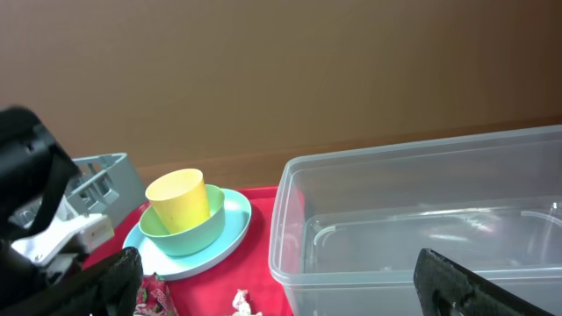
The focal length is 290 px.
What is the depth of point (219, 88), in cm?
59.7
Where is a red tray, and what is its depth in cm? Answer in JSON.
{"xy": [204, 293], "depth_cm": 31.6}
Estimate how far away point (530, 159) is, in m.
0.31
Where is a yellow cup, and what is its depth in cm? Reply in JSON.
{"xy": [176, 193], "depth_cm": 35.3}
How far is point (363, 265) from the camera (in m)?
0.31
